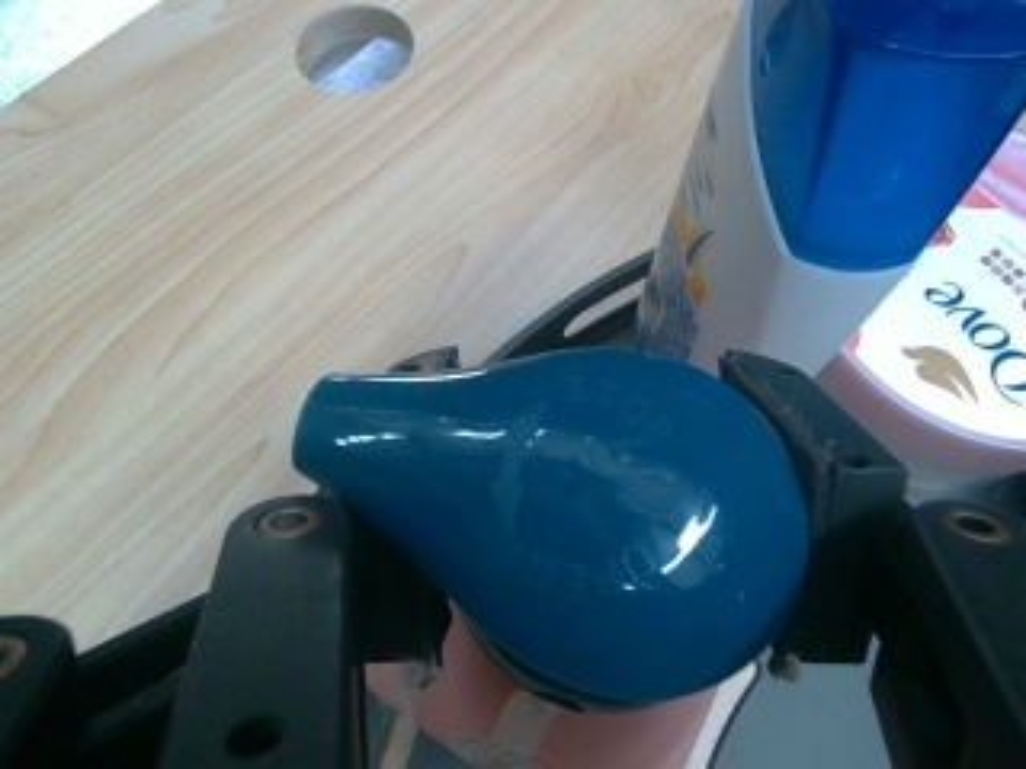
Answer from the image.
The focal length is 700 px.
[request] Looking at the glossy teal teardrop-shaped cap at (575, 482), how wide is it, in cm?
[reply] 4.5 cm
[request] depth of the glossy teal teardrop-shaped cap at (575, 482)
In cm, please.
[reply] 7.4 cm
